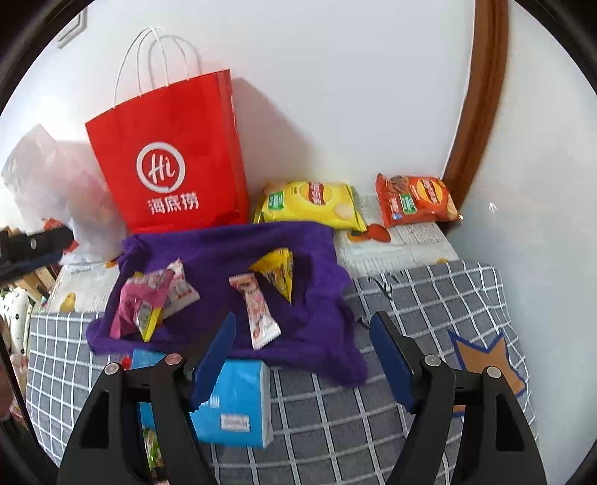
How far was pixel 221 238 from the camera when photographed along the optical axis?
1.174 feet

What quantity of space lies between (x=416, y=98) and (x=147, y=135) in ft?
1.521

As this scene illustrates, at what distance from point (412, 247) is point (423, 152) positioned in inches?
8.86

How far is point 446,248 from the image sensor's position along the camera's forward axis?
0.385 m

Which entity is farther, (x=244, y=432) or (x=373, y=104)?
(x=373, y=104)

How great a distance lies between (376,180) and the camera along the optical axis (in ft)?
1.516

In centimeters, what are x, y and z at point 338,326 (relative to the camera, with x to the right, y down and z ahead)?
(4.0, 8.0, 24.6)

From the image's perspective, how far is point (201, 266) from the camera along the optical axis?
0.335m

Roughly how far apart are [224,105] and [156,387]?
29.8 cm

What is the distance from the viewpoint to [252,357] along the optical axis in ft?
0.716

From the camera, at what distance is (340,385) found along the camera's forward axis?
0.228m

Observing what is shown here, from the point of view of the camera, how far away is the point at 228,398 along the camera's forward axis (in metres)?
0.168

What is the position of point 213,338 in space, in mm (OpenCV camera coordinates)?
(-36, 34, 83)

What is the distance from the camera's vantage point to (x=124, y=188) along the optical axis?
0.915 feet

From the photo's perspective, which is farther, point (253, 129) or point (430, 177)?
point (430, 177)

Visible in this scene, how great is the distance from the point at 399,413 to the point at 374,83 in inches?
19.39

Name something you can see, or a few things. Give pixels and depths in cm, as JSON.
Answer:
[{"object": "yellow chips bag", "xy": [309, 203], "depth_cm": 39.0}, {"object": "purple cloth", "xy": [231, 246], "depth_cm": 35.5}, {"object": "blue tissue pack", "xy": [238, 403], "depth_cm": 16.6}, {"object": "red paper bag", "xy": [172, 163], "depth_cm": 27.1}, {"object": "yellow packet", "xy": [278, 271], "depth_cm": 28.5}, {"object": "long pink-and-white bar", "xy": [258, 310], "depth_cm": 26.4}]

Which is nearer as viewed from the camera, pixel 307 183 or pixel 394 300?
pixel 394 300
